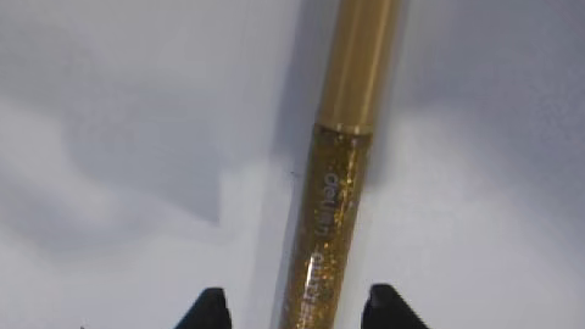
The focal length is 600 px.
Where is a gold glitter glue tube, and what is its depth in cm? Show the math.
Location: (341, 137)
Endpoints: (300, 208), (355, 220)
Span in the image = sqrt((355 - 300)^2 + (220 - 208)^2) = 56 px
Actual span ≈ 1.4 cm
Distance from the camera = focal length * actual span / span in the image = 600 * 1.4 / 56 = 15.0 cm
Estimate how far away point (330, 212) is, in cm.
14.5
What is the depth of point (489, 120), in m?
0.142
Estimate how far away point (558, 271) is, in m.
0.156
